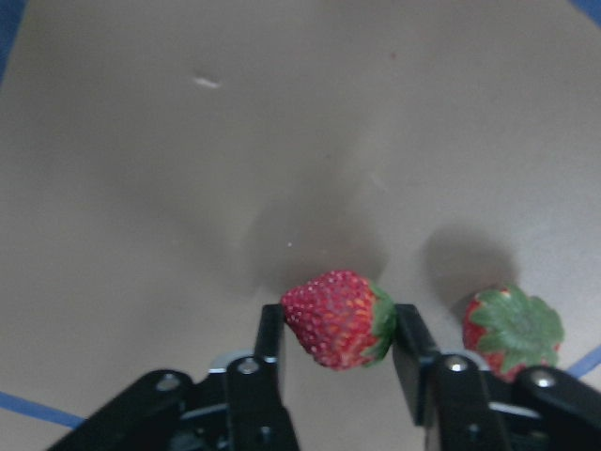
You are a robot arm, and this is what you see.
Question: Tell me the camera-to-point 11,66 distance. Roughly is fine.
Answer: approx. 114 mm

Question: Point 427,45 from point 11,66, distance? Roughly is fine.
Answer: approx. 109 mm

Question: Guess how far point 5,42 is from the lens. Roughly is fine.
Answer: approx. 111 mm

